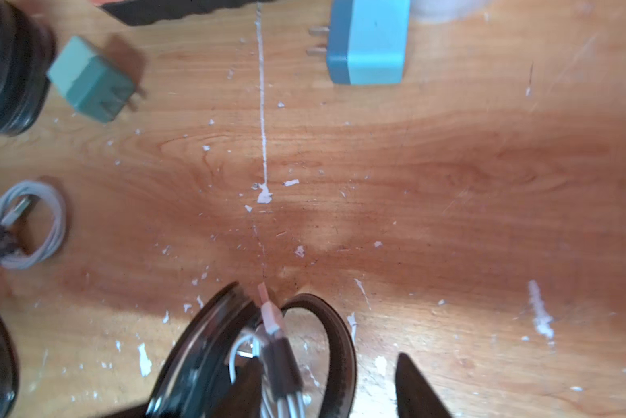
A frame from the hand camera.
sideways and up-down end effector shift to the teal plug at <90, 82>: left 17.4cm, then up 8.1cm
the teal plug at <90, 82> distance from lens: 19.4cm
